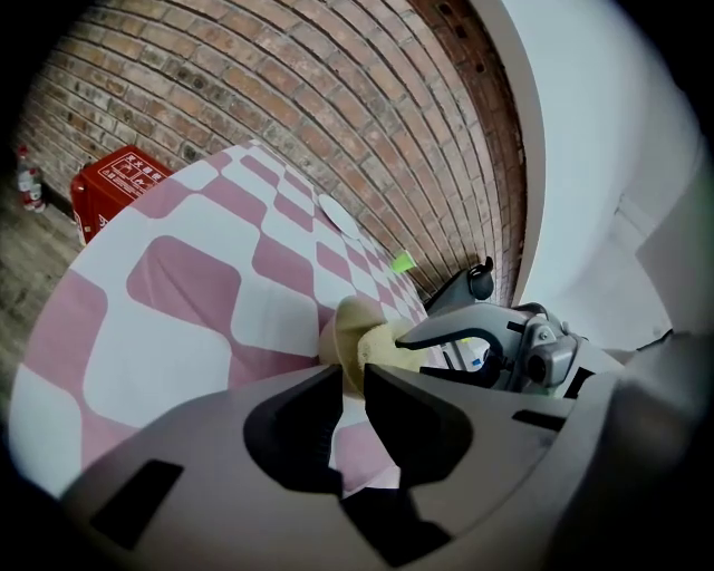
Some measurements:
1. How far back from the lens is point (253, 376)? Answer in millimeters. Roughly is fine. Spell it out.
one hundred eleven millimetres
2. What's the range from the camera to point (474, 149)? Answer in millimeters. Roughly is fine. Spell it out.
four hundred twenty-nine millimetres
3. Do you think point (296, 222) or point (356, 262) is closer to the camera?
point (296, 222)
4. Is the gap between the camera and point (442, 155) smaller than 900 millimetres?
yep
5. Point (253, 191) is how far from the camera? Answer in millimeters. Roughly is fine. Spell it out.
two hundred twenty-five millimetres
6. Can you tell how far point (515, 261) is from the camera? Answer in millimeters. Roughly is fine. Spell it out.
one thousand twenty millimetres
